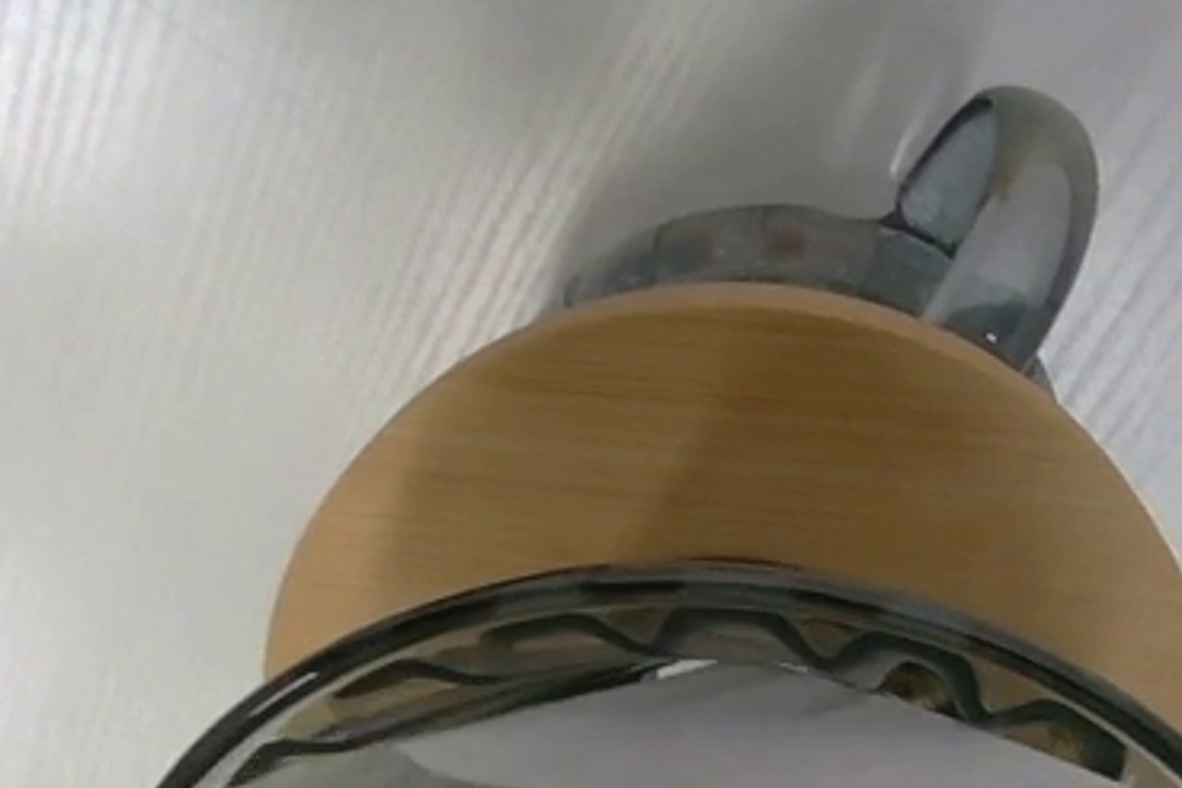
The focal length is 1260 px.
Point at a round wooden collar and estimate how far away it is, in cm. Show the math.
Location: (834, 437)
Edge pixels: (350, 464), (1158, 531)
Span in the image = √((1158 − 350)² + (531 − 464)²) = 811 px
True span ≈ 9.4 cm
Depth = focal length × true span ÷ span in the image = 1260 × 9.4 ÷ 811 = 14.6 cm
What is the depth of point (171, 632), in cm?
28.2
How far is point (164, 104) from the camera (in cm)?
23.3
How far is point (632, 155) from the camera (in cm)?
23.1
